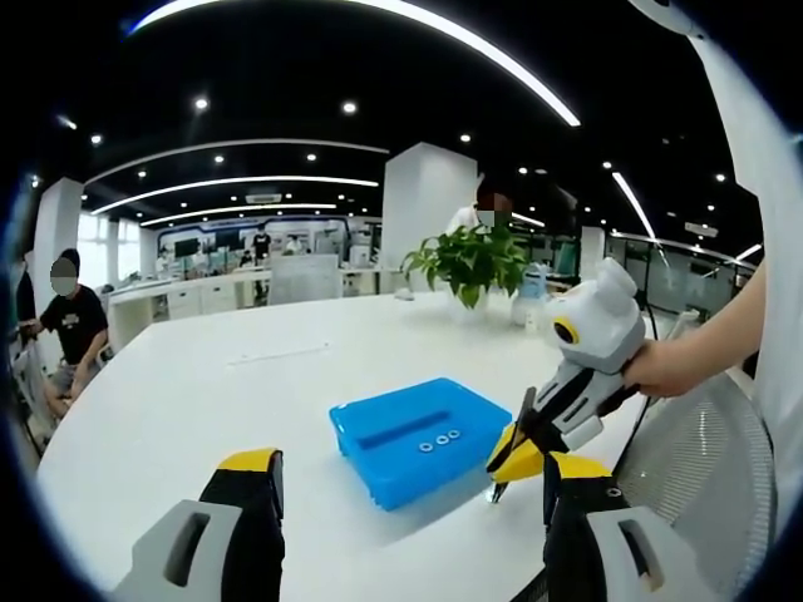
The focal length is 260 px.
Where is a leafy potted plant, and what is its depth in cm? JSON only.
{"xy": [478, 257], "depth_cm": 72.0}
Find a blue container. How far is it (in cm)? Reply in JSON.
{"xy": [410, 439], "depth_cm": 30.2}
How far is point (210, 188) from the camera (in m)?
3.51
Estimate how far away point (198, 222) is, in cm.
373.4
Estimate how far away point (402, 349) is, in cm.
60.6
